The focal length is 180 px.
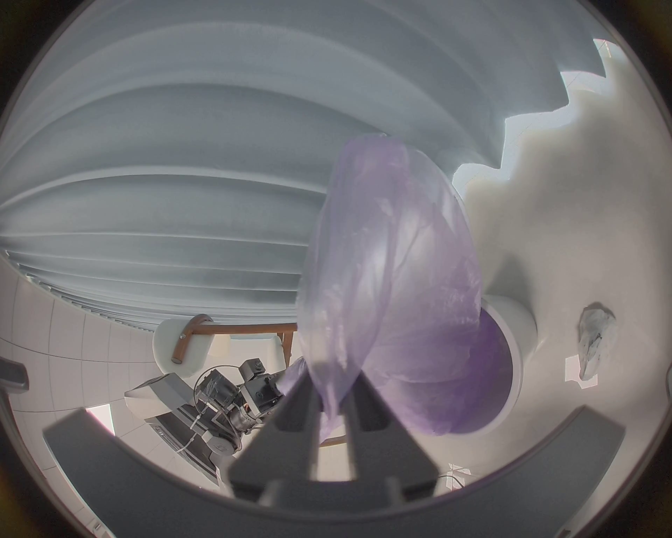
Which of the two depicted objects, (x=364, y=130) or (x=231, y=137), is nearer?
(x=231, y=137)

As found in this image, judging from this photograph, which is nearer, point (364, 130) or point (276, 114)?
point (276, 114)

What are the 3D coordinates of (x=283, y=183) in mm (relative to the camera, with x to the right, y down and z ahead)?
(-89, -149, 289)

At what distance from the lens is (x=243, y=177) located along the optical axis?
0.25m

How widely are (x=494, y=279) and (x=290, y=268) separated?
541mm

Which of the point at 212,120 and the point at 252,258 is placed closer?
the point at 212,120

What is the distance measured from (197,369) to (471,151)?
29.48 inches

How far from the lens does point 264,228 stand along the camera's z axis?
1.297ft

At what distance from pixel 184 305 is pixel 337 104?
40.66 inches

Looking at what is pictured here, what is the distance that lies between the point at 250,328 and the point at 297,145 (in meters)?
0.44

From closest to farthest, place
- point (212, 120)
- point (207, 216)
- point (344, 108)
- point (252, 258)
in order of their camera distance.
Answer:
point (212, 120)
point (344, 108)
point (207, 216)
point (252, 258)

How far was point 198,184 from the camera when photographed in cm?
30.0

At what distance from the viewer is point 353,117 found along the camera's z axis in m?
0.26

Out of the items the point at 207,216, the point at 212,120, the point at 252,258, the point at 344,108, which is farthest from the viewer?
the point at 252,258

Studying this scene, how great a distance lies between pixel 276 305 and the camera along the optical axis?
0.88 m

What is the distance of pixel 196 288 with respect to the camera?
0.67 metres

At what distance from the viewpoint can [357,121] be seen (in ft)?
0.88

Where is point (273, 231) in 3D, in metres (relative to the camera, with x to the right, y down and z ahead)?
(-0.144, -0.090, 0.405)

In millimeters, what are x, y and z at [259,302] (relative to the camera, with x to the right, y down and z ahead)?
(-367, 154, 829)

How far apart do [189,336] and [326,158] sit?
1.789 ft

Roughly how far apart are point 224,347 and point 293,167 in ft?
2.48

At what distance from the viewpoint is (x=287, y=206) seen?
39.1 centimetres

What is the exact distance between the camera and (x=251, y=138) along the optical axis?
225 millimetres
